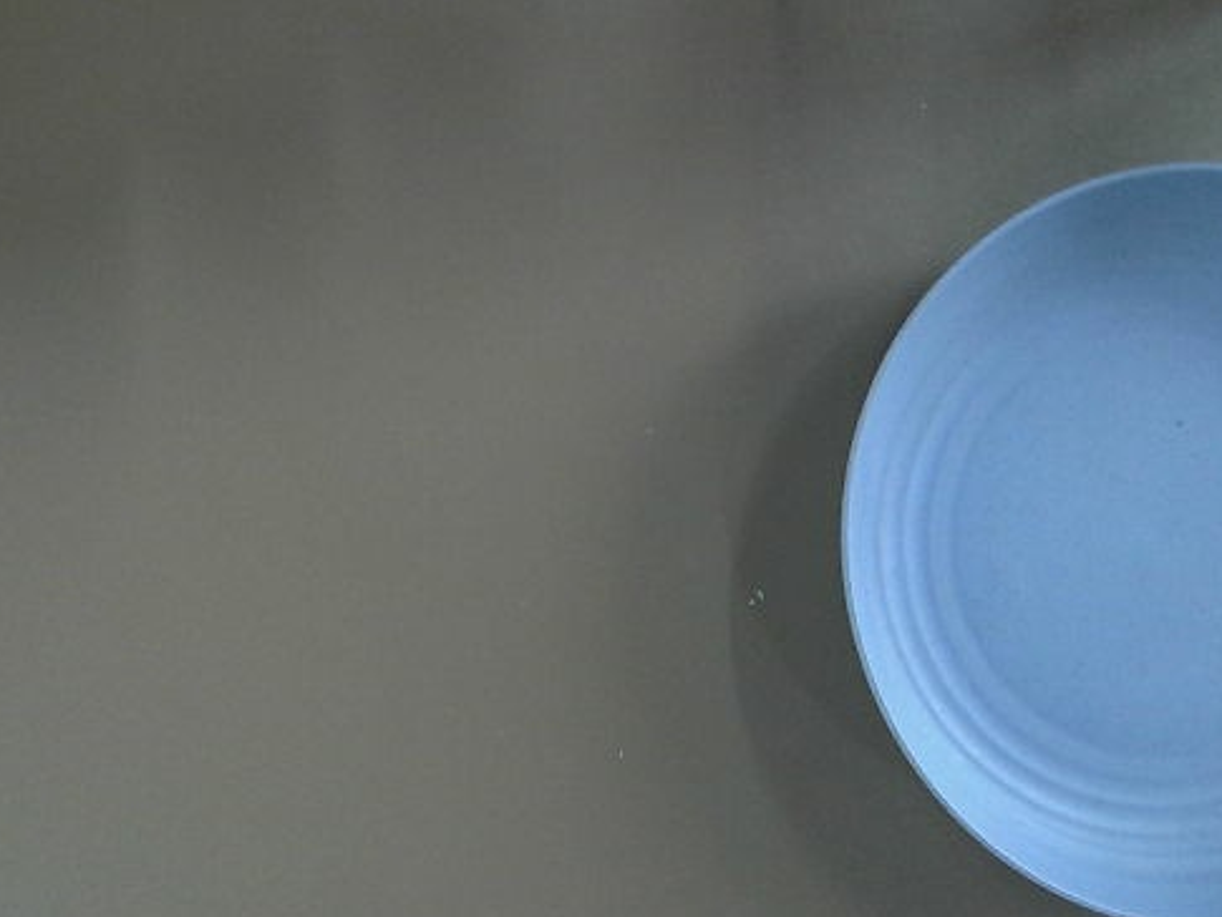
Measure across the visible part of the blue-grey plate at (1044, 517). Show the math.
Real size: about 20.0 cm
Edges: (1046, 202), (1046, 885)
Size in the image = 885 - 202 = 683 px
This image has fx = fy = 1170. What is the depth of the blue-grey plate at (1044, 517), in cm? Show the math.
Depth = focal length * real size / size in the image = 1170 * 20.0 / 683 = 34.3 cm
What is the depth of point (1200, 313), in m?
0.367
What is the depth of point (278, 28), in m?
0.361
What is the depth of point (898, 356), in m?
0.347
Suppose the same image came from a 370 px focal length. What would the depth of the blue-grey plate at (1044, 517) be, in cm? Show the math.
Depth = focal length * real size / size in the image = 370 * 20.0 / 683 = 10.8 cm
